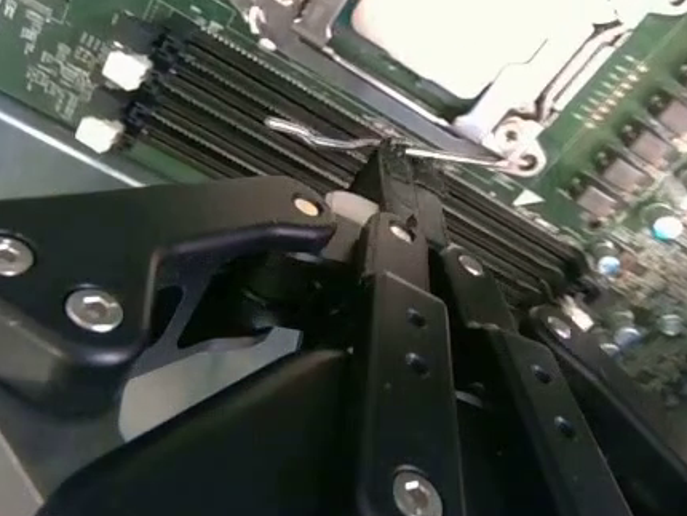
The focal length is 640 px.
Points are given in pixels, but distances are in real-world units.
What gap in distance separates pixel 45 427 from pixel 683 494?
8.5 cm

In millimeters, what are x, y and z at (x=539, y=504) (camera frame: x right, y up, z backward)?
(23, -28, -74)

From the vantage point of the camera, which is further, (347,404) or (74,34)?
(74,34)

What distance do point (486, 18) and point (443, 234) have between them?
5.6 centimetres

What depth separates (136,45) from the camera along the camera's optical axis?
0.487 ft

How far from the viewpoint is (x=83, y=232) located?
3.16 inches

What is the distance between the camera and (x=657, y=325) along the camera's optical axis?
21.5 centimetres

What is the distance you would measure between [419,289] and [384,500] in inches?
1.74

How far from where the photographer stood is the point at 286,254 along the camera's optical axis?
106mm

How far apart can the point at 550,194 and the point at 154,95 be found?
0.376 ft

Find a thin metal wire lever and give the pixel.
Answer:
(310, 136)

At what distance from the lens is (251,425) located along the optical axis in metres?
0.071

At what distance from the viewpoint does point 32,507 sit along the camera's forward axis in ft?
0.205

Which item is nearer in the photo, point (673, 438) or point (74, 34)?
point (673, 438)

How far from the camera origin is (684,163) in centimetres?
17.7

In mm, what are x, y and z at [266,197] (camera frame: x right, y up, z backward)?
(-13, 10, -108)

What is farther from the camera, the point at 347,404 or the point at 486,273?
the point at 486,273

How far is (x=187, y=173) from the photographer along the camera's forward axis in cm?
18.5
